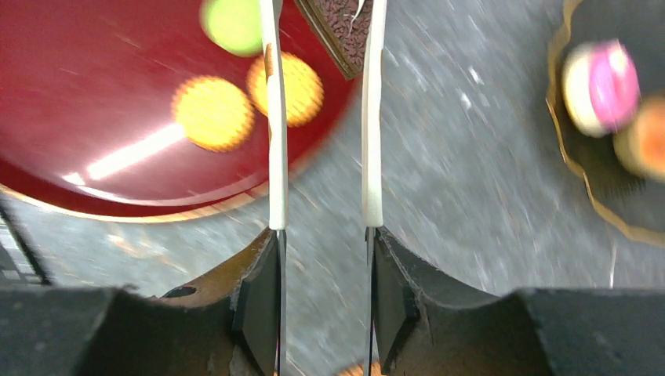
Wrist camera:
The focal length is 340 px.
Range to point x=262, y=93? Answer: 235 mm
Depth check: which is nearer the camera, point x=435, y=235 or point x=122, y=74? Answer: Point x=122, y=74
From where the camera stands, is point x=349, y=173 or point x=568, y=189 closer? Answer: Point x=349, y=173
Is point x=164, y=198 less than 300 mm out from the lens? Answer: Yes
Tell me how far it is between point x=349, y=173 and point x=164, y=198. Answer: 133 mm
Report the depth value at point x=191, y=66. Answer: 236 mm
